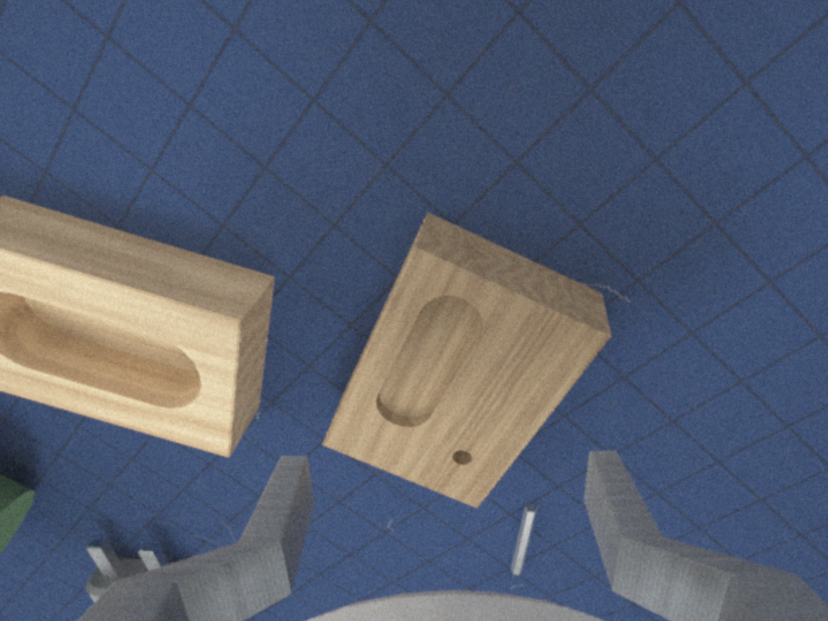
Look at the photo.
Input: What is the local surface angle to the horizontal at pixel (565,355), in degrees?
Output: About 0°
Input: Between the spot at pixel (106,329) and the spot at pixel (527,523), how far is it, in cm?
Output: About 14.1 centimetres
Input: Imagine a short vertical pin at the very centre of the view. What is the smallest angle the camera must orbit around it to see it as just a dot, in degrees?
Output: About 33°
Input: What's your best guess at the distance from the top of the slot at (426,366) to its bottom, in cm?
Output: About 0.4 centimetres
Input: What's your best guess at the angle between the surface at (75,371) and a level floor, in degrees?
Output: About 90°
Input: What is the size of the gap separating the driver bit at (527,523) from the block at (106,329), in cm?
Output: About 9.1 centimetres
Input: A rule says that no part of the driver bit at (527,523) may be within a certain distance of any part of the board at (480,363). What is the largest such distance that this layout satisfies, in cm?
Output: About 2.3 centimetres
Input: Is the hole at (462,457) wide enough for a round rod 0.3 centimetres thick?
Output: Yes
